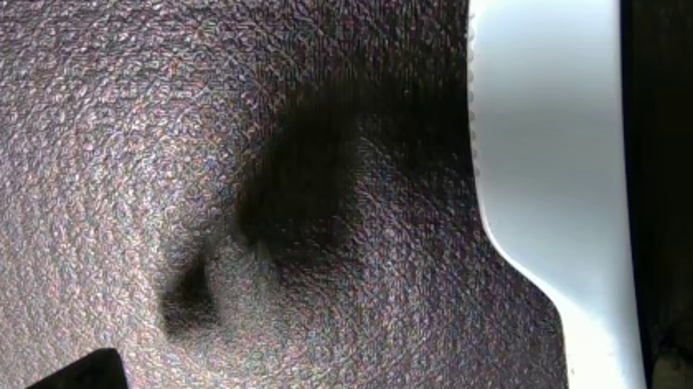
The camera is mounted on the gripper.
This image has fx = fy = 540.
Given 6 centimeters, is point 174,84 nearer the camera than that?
Nope
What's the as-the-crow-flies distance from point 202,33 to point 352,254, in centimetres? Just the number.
4.5
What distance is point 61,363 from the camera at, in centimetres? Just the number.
12.1
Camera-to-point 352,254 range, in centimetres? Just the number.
9.7
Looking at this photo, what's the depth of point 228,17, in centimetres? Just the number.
8.6
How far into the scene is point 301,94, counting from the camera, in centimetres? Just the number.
8.9
